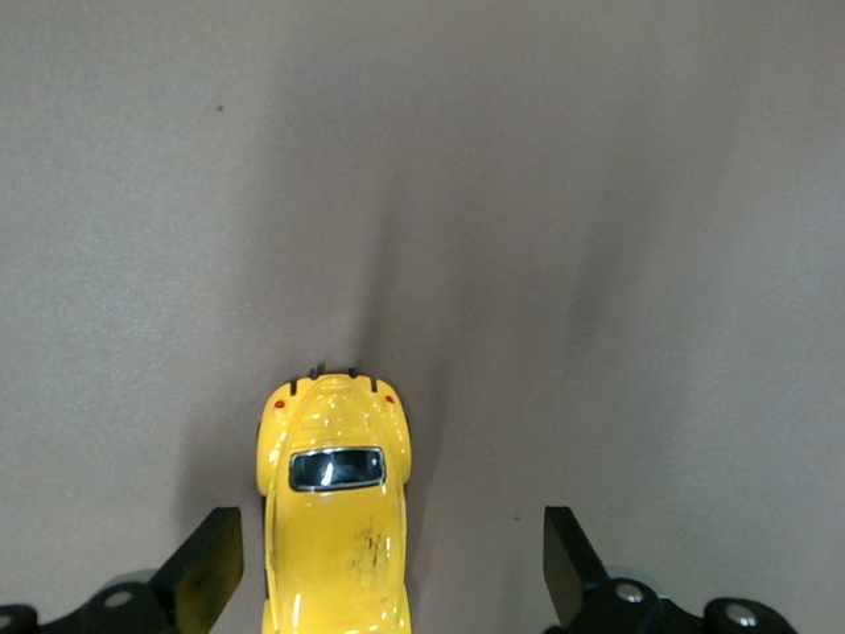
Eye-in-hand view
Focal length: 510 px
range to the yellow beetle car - 14.0 centimetres.
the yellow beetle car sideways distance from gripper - Left 1.5 centimetres.
